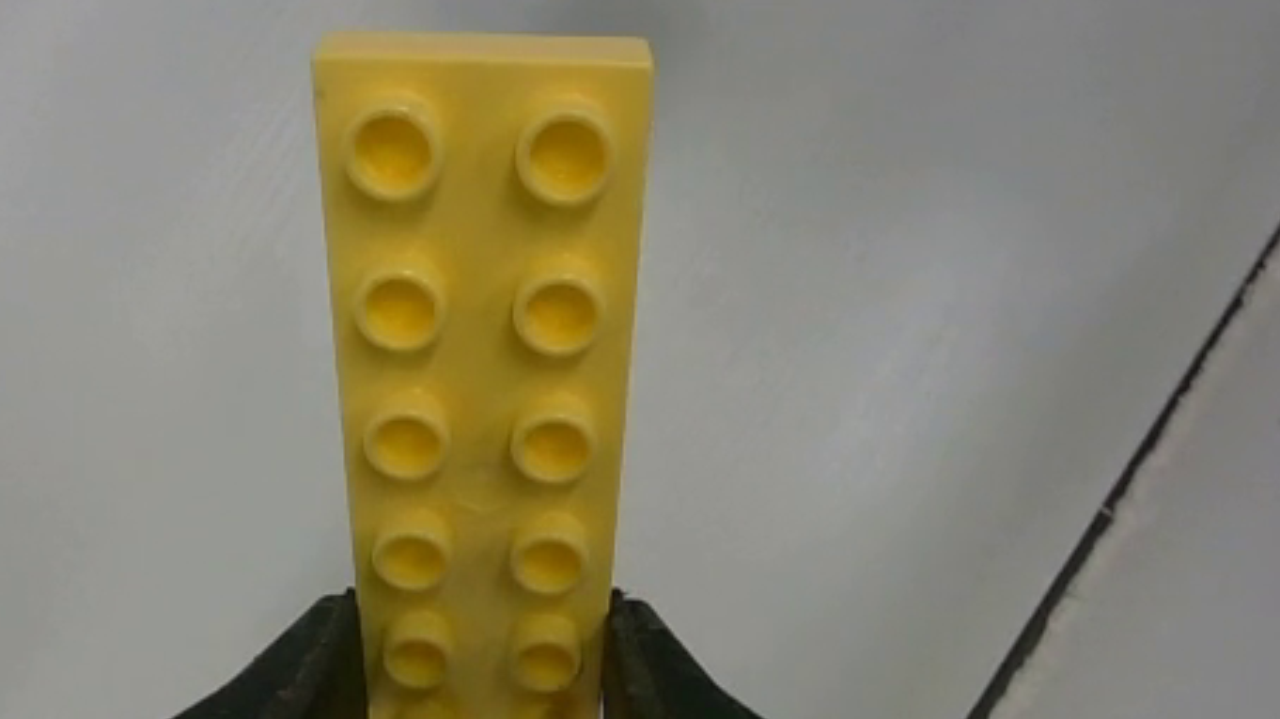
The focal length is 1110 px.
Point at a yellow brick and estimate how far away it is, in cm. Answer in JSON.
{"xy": [483, 159], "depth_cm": 10.3}
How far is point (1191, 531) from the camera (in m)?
0.41
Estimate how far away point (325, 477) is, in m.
0.38
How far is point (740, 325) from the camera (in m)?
0.39
